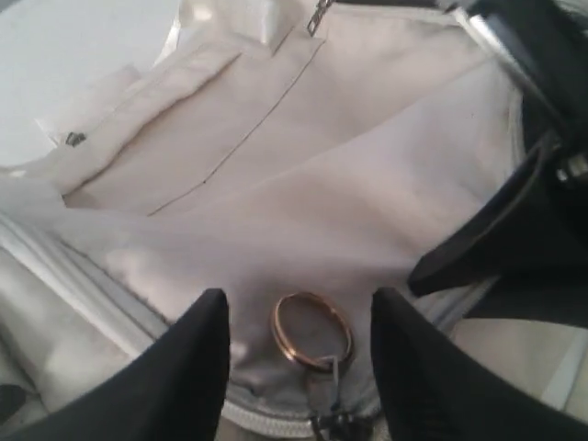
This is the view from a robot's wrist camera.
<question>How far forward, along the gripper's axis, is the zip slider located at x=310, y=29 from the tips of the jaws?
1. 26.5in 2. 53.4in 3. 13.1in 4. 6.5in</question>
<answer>3. 13.1in</answer>
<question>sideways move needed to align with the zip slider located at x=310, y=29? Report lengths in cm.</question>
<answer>right by 1.5cm</answer>
